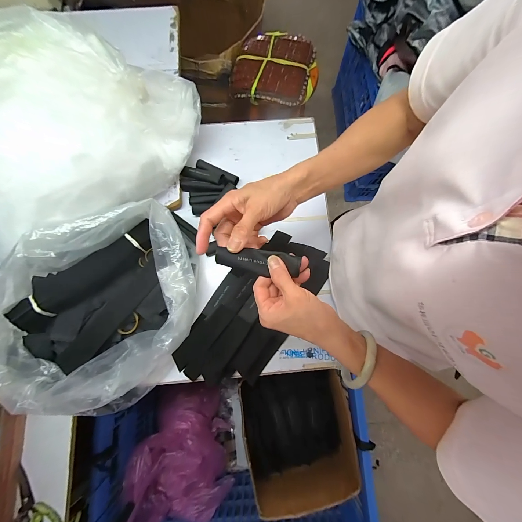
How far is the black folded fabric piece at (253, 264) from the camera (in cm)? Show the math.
Edge pixels: (215, 256), (300, 268)
Actual size ≈ 10.5 cm
Size in pixels = sqrt((300 - 215)^2 + (268 - 256)^2) = 86 px
Focal length ≈ 230 px
Distance from the camera = focal length * actual size / size in pixels = 230 * 10.5 / 86 = 28.1 cm
